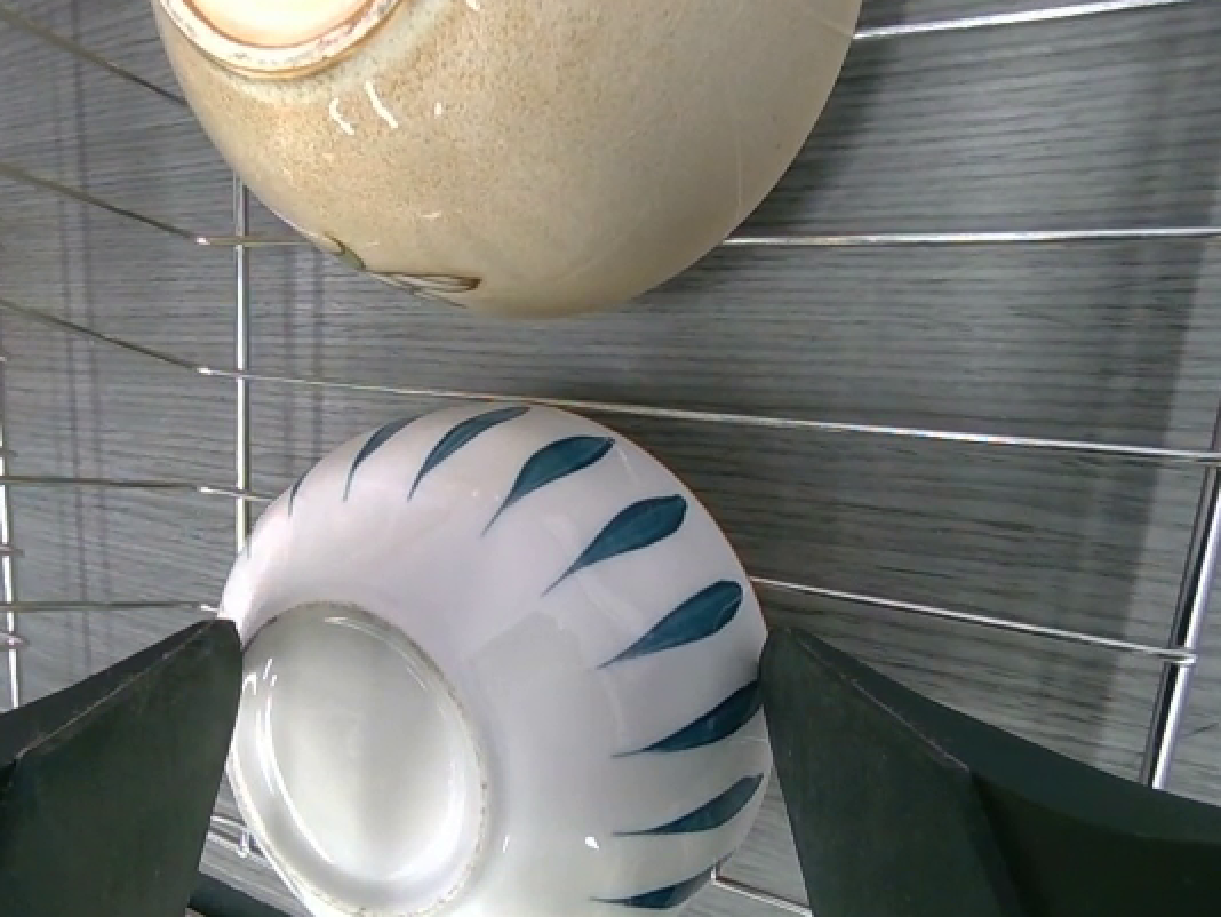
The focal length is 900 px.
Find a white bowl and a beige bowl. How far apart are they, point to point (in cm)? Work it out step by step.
White bowl: pixel (499, 758), depth ≈ 12.8 cm
Beige bowl: pixel (520, 154), depth ≈ 11.7 cm
Offset across the image ≈ 8.2 cm
Depth offset = 12.8 - 11.7 = 1.1 cm
Total distance = sqrt(offset across the image^2 + depth offset^2) = sqrt(8.2^2 + 1.1^2) = 8.3 cm
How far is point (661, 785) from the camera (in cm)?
13.3
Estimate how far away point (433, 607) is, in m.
0.132
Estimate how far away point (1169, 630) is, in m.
0.149
